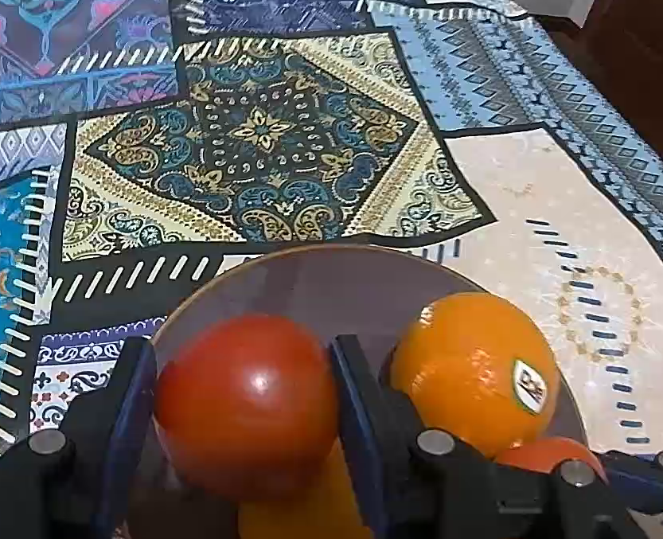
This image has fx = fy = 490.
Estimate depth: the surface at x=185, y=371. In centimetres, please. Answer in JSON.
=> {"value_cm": 10.2}
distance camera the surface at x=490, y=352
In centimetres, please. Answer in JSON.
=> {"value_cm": 16.1}
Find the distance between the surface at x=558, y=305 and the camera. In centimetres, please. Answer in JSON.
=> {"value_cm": 23.9}
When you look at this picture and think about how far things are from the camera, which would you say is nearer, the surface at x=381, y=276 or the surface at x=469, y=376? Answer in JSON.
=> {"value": "surface at x=469, y=376"}
